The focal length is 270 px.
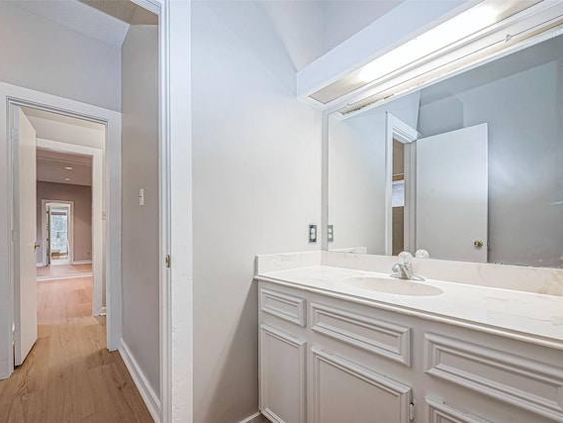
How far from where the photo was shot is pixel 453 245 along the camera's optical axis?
1.31 meters

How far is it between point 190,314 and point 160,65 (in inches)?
46.1

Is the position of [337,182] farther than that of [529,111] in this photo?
Yes

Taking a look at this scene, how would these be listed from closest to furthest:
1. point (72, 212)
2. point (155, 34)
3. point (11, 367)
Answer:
1. point (155, 34)
2. point (11, 367)
3. point (72, 212)

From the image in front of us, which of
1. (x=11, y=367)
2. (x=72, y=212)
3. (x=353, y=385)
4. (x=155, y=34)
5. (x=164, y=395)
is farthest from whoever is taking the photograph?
(x=72, y=212)

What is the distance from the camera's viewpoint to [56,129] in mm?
3203

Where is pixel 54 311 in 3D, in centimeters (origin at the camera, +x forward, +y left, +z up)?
(330, 277, -122)

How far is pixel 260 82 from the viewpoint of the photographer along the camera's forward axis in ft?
5.13

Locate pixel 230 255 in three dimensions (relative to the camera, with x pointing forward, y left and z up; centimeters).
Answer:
(141, 27, -23)

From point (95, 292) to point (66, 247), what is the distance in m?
7.35

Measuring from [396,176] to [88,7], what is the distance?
2510 millimetres

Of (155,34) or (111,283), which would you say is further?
(111,283)

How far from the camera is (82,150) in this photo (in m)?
3.33

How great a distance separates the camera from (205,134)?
1336 millimetres

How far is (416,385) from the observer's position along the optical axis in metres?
0.86

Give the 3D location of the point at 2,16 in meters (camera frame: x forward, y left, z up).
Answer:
(1.92, 1.99, 1.39)

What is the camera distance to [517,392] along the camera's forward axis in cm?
68

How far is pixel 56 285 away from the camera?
15.8ft

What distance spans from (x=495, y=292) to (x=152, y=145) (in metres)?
1.83

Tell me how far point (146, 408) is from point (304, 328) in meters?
1.14

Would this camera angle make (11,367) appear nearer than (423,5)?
No

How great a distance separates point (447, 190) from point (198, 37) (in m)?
1.47

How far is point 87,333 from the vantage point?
266cm
